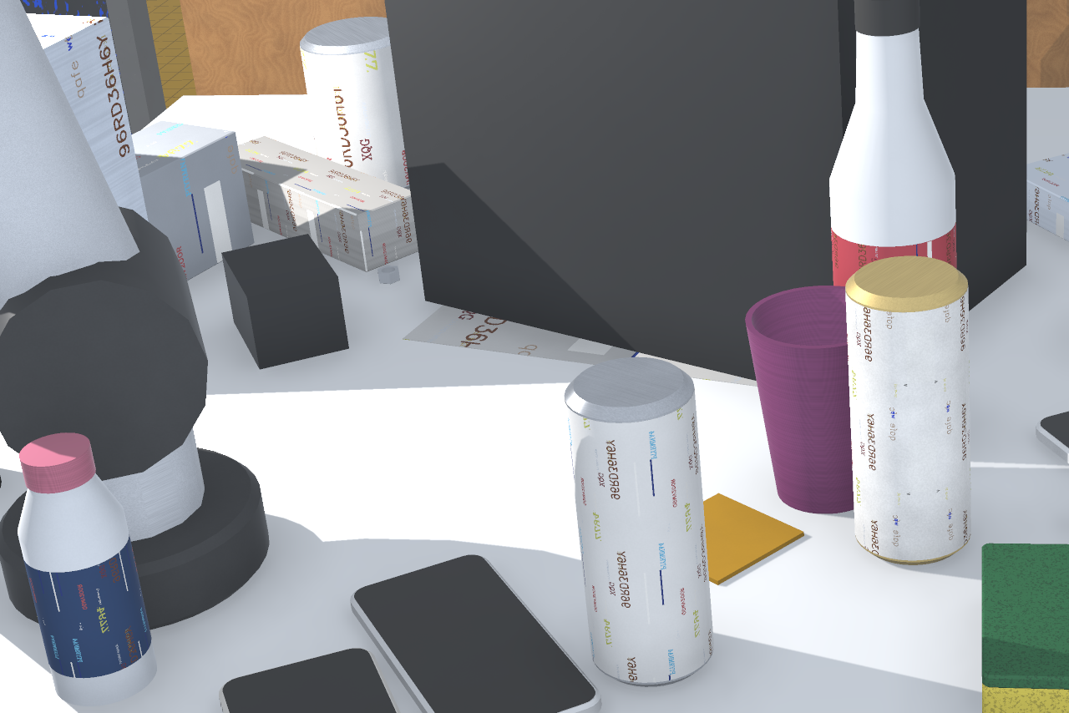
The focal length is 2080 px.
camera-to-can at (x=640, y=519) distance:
844 millimetres
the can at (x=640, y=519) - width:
52 millimetres
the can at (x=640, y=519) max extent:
140 millimetres
